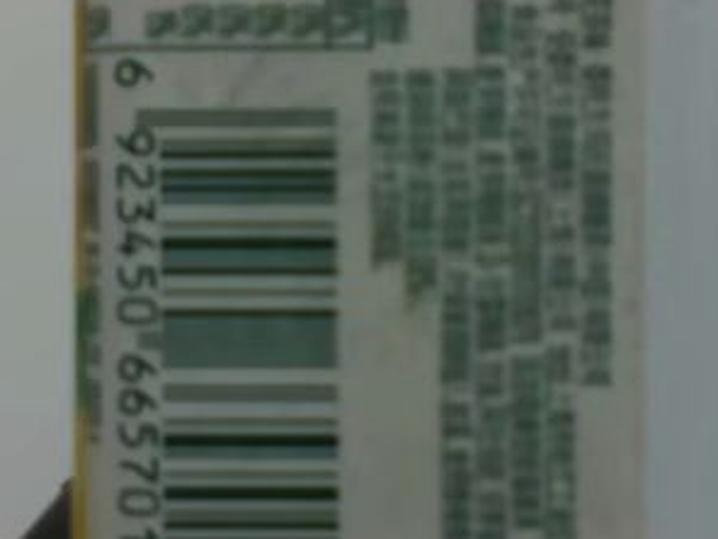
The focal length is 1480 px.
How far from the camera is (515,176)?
8.2 cm

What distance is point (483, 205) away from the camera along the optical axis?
82 millimetres

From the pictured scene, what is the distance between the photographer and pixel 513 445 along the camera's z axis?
0.274ft

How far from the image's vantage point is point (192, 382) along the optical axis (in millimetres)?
83

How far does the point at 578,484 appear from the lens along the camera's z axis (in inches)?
3.29

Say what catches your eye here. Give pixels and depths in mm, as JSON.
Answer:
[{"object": "carton", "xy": [413, 222], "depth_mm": 82}]

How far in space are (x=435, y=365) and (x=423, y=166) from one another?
0.037ft

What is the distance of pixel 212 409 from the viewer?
83mm

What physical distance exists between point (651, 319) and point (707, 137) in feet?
0.035

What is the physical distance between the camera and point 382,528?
0.084 meters

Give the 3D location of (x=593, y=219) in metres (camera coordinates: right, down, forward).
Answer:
(0.013, -0.003, 0.082)

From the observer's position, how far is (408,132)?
8.2 centimetres

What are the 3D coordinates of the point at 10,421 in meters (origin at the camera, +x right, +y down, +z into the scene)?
(-0.094, 0.041, 0.402)

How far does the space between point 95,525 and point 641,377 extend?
0.105ft
